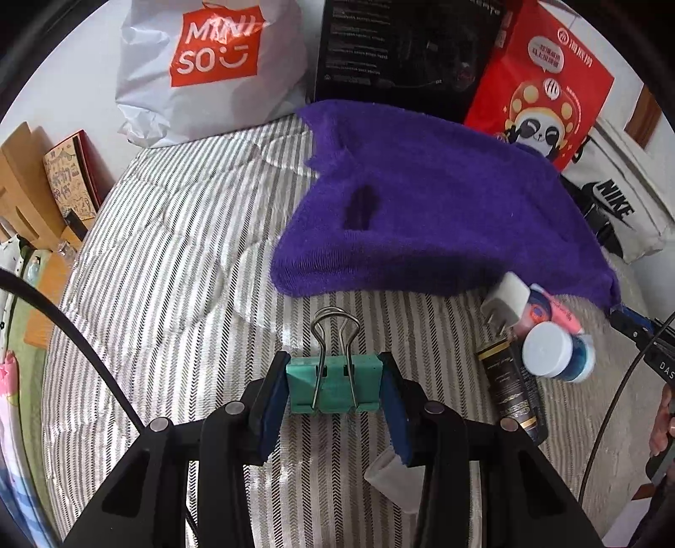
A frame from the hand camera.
real distance the spot at pixel (373,438) to the spot at pixel (438,351) ... 2.6 in
the spot at pixel (306,81) to the spot at pixel (373,438) depth separation ... 4.6 in
the spot at pixel (357,259) range from camera ... 5.5 in
the spot at pixel (303,323) range from camera ... 5.9 in
camera-to-spot at pixel (325,115) distance ... 8.2 in
